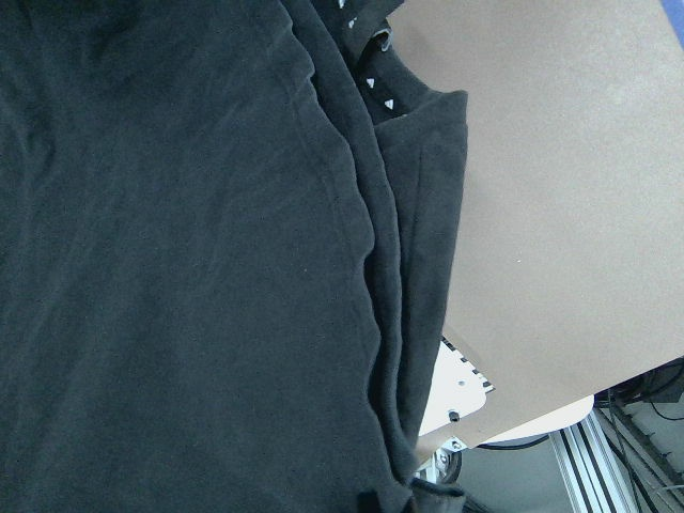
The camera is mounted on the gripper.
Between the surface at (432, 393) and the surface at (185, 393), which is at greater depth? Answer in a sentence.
The farther one is the surface at (432, 393).
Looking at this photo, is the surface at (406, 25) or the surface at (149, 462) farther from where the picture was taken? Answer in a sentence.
The surface at (406, 25) is further.
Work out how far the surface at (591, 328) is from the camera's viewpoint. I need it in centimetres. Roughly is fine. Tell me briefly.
Roughly 43cm from the viewpoint.
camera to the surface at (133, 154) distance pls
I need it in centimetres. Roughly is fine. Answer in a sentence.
The depth is 33cm.
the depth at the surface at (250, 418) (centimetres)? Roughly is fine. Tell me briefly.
Somewhere near 24cm.
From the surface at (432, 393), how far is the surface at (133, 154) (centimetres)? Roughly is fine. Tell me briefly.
About 35cm, straight-line.
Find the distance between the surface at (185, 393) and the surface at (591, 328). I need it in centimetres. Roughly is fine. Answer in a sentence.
I get 35cm.
